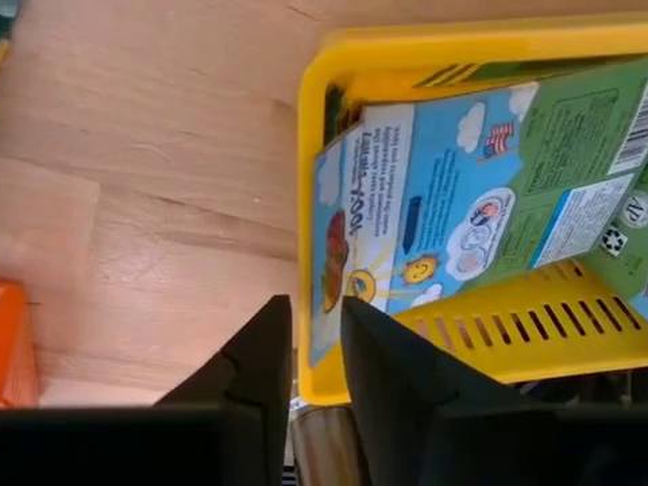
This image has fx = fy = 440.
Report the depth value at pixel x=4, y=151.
Around 129 mm.
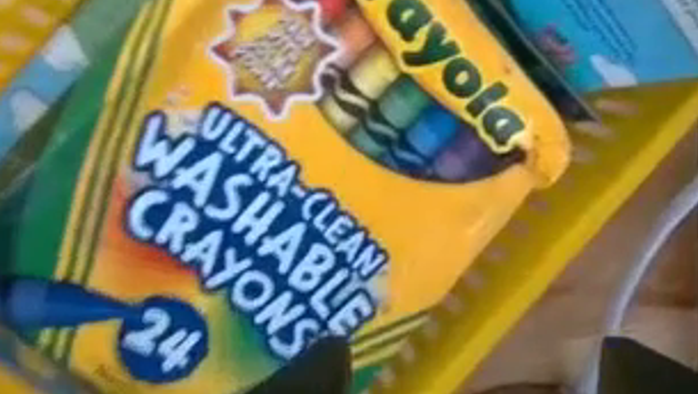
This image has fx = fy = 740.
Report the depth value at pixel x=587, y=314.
Around 214 mm.
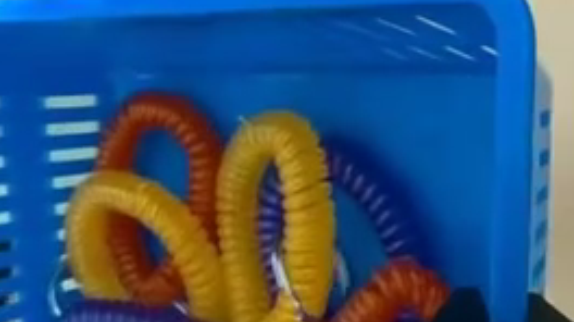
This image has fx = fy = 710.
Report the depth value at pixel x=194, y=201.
Around 166 mm.
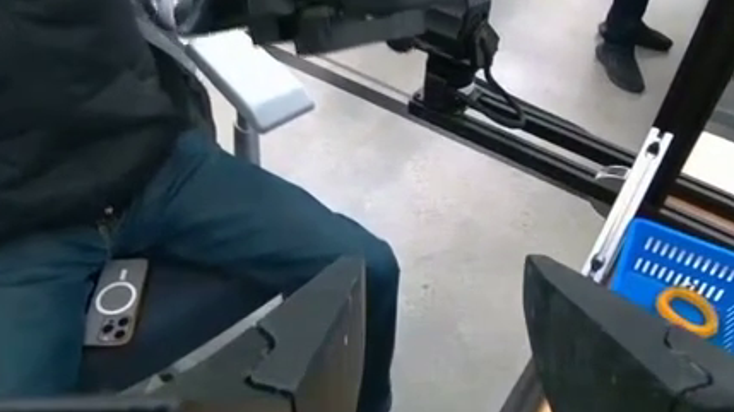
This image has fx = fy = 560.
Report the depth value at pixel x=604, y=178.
Around 555 mm.
